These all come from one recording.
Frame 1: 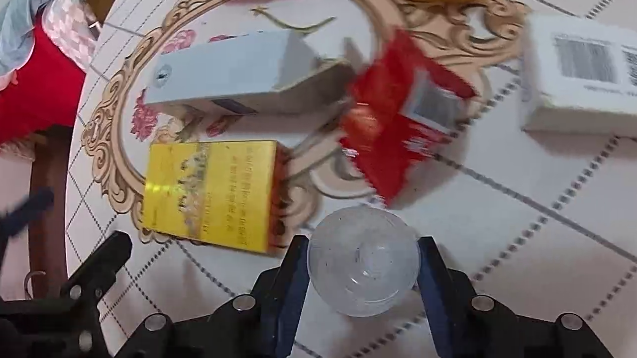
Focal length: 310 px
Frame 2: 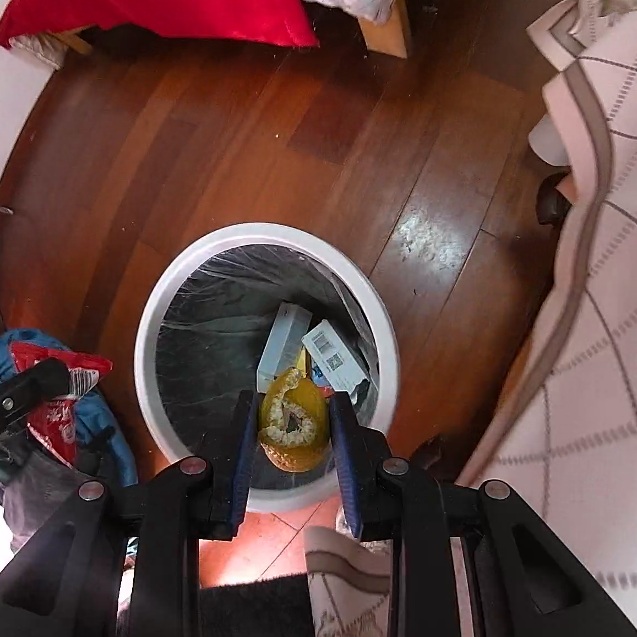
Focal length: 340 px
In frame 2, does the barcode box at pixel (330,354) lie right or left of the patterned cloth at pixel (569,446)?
left

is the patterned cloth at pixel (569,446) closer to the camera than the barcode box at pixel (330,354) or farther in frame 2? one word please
closer

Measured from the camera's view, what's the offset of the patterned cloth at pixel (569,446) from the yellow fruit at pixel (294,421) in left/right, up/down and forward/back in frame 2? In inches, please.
right by 4.9, down by 1.0, back by 0.1

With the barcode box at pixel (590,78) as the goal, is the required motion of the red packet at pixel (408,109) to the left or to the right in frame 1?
right

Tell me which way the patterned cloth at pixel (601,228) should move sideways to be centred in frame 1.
left

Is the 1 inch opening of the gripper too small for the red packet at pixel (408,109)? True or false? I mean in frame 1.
true

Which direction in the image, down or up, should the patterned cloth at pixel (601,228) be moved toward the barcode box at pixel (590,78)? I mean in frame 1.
up

